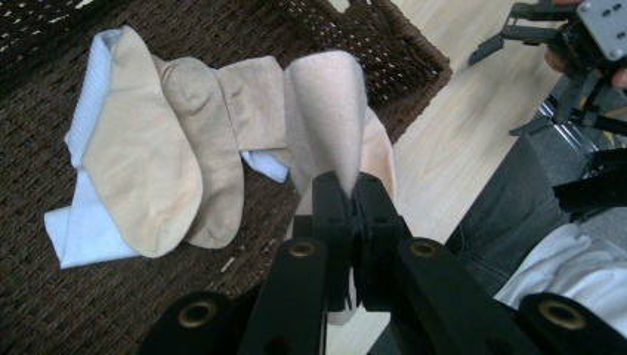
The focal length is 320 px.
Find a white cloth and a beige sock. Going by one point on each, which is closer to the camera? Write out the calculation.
White cloth: pixel (573, 266), depth: about 42.6 cm
Beige sock: pixel (139, 164), depth: about 25.6 cm
Comparison: 25.6 < 42.6
Closer to the camera: beige sock
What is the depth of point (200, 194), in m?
0.258
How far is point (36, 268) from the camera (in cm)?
25.4
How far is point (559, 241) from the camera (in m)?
0.470
